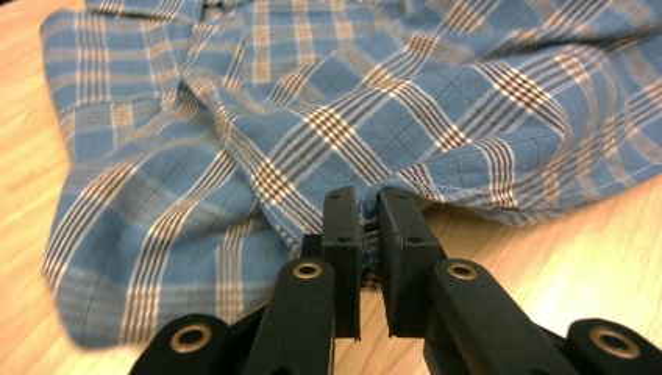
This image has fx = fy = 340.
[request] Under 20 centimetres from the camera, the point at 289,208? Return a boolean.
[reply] True
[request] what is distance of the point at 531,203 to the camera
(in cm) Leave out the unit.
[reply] 15
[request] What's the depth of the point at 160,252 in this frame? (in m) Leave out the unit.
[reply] 0.14
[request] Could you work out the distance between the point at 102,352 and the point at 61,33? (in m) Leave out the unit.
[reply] 0.24
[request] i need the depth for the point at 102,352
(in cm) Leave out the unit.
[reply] 14
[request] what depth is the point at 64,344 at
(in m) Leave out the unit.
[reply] 0.15
